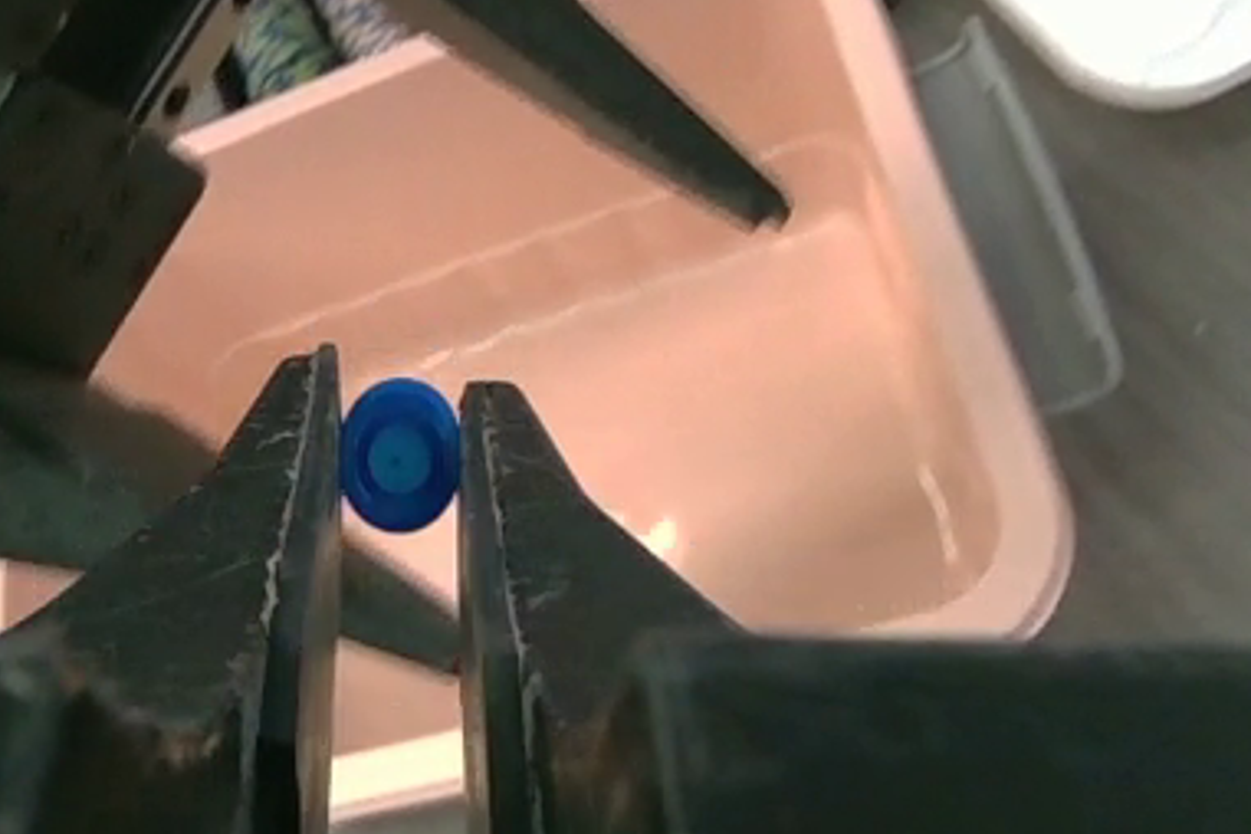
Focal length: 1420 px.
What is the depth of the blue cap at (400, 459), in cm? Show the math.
Actual size ≈ 1.4 cm
Endpoints: (400, 379), (400, 530)
Size in the image = 530 - 379 = 151 px
Depth = focal length × actual size / size in the image = 1420 × 1.4 / 151 = 13.2 cm
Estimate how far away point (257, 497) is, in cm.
10.4
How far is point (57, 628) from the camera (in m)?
0.081
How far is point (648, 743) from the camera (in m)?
0.040
